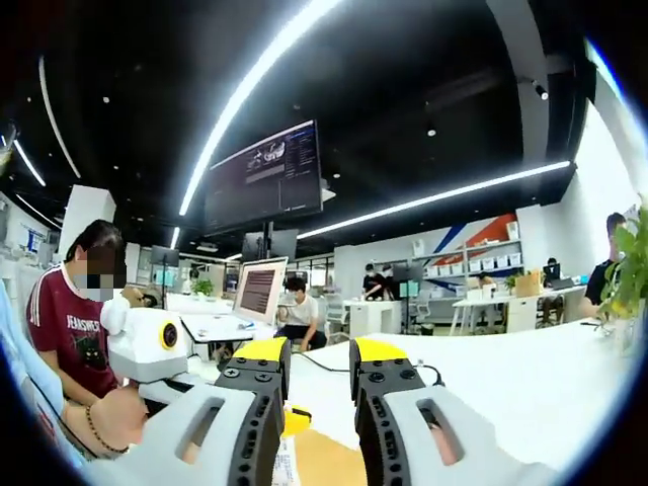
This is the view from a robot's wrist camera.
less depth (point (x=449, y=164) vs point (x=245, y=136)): Point (x=245, y=136).
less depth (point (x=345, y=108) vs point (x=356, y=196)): Point (x=345, y=108).
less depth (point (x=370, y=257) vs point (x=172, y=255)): Point (x=172, y=255).
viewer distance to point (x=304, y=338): 7 ft.
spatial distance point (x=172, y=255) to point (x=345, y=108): 13 ft.
